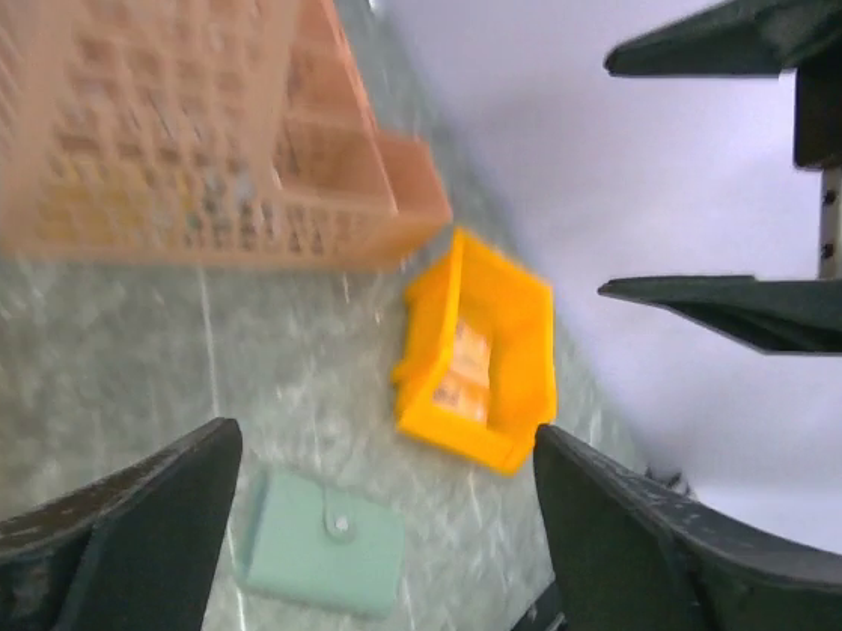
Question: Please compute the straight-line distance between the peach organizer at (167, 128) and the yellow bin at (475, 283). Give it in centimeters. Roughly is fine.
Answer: I get 32 cm.

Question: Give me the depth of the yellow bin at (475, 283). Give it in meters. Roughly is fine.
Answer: The depth is 0.55 m.

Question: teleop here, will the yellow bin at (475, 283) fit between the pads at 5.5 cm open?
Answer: nope

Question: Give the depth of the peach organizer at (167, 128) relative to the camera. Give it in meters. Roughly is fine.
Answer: It's 0.31 m away.

